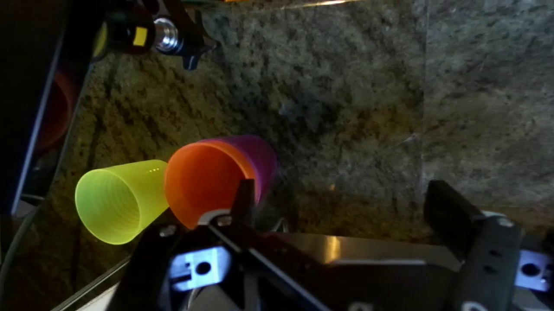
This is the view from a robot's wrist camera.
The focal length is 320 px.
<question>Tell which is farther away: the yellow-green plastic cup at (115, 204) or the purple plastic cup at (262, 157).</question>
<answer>yellow-green plastic cup</answer>
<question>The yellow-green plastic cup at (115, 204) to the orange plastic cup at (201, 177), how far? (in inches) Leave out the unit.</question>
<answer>4.9</answer>
